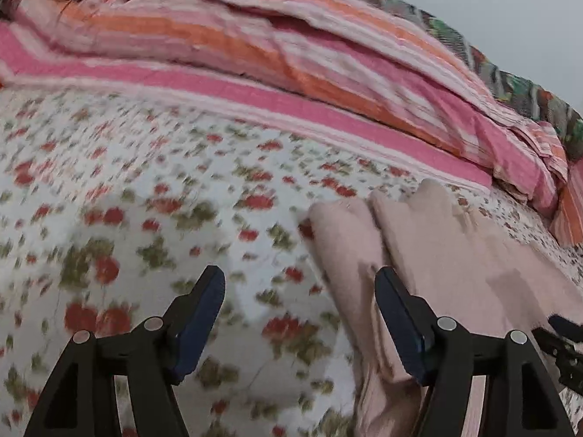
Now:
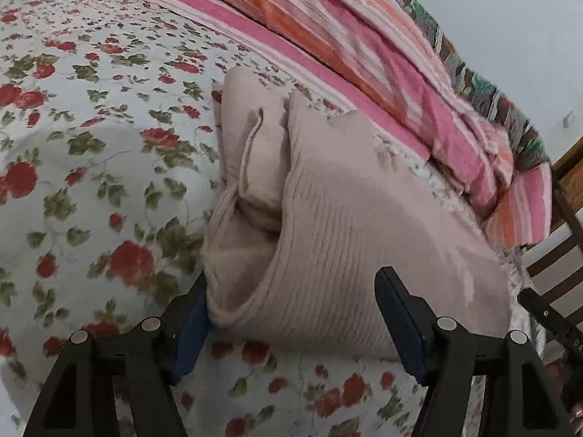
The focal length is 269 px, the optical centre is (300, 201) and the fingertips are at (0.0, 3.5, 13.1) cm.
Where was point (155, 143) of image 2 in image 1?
[281, 341]
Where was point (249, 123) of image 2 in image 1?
[364, 281]
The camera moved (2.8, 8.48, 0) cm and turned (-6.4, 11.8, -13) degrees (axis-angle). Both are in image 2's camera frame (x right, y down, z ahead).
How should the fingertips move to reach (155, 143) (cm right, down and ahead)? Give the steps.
Match in image 1: (281, 341)
Lens distortion: too large to triangulate
Estimated depth ≈ 13.0 cm
Right of the camera ≈ -7.9 cm
Down from the camera ≈ -3.2 cm
From the fingertips = (right, down, depth) − fingertips = (-7.9, -3.2, 13.0) − (0.0, 3.5, 13.1) = (-7.9, -6.7, -0.1) cm
Would closing now pinch that exact spot? no
